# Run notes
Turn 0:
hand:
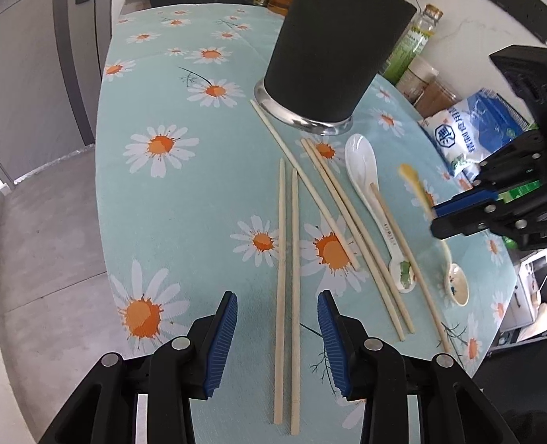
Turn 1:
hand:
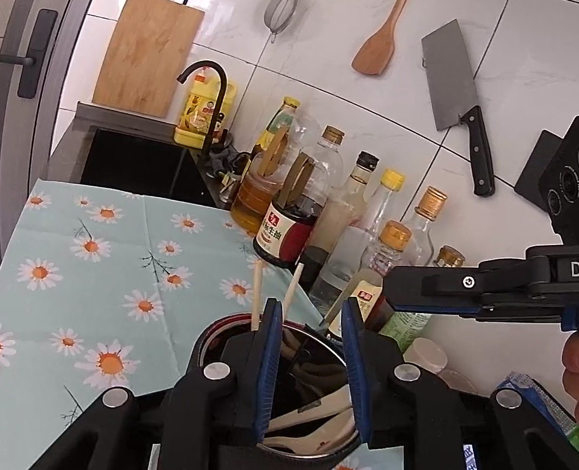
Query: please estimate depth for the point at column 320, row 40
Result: 73.1 cm
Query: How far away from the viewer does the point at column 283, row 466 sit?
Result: 12.6 cm
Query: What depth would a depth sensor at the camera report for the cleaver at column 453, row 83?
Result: 41.2 cm
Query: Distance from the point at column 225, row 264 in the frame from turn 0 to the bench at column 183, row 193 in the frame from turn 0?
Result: 5.9 cm
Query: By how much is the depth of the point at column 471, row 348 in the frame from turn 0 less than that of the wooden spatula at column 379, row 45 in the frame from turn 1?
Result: 38.7 cm
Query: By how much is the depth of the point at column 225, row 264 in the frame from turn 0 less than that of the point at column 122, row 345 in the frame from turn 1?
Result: 16.9 cm
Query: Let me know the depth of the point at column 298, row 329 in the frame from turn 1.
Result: 21.6 cm
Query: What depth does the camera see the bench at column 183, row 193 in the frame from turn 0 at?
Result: 16.4 cm
